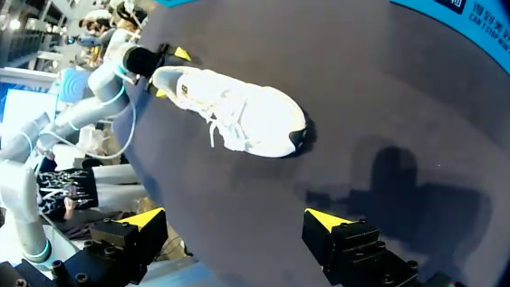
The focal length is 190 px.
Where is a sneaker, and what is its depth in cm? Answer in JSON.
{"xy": [236, 110], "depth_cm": 25.0}
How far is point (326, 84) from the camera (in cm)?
25.0
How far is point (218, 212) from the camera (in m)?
0.363
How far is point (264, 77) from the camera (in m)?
0.319
